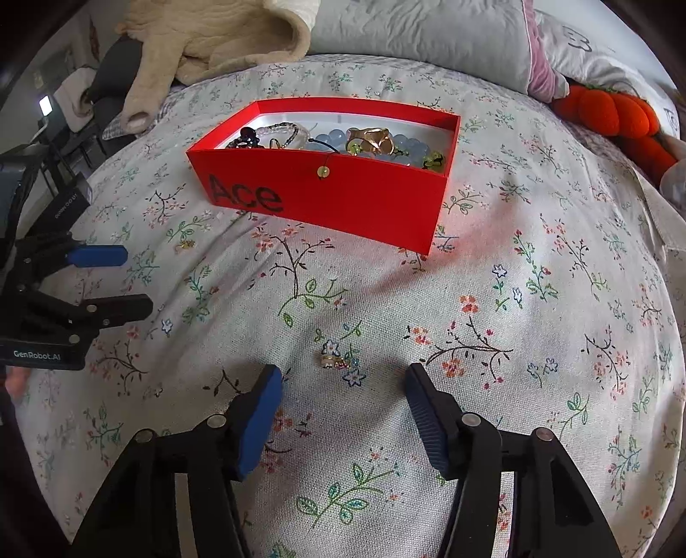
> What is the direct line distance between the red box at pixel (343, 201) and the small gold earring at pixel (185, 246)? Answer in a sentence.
A string stretched from the red box at pixel (343, 201) to the small gold earring at pixel (185, 246) would measure 4.9 in.
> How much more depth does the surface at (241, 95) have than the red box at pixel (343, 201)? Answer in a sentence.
The range offset of the surface at (241, 95) beyond the red box at pixel (343, 201) is 8.9 in.
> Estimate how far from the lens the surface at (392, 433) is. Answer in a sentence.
From where the picture was taken, the surface at (392, 433) is about 4.0 in away.
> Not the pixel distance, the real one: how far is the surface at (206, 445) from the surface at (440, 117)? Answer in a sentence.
Taking depth into account, the surface at (206, 445) and the surface at (440, 117) are 8.6 in apart.
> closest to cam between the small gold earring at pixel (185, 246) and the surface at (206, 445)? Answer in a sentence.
Between the small gold earring at pixel (185, 246) and the surface at (206, 445), the one that comes first in depth is the surface at (206, 445).
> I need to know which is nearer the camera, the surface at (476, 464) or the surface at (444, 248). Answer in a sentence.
In the depth comparison of the surface at (476, 464) and the surface at (444, 248), the closer one is the surface at (476, 464).
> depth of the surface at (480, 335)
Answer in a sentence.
The surface at (480, 335) lies at roughly 4.8 in from the camera.
